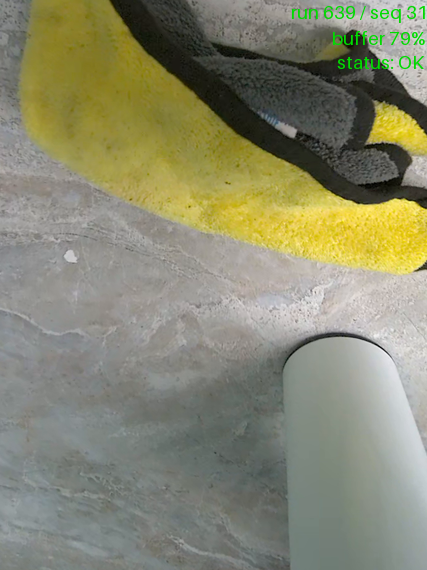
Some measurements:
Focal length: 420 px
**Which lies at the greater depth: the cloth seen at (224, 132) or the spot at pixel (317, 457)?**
spot at pixel (317, 457)

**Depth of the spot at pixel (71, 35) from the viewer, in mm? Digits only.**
127

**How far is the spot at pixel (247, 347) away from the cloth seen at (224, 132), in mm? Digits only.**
166

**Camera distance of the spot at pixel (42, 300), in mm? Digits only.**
271

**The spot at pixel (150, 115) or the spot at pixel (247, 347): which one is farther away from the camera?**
spot at pixel (247, 347)

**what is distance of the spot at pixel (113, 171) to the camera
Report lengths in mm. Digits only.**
153

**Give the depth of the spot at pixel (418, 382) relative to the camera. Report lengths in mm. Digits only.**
280

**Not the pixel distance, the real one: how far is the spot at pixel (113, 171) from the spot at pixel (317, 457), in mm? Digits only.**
156

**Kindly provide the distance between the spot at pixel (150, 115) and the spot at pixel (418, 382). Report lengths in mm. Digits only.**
232

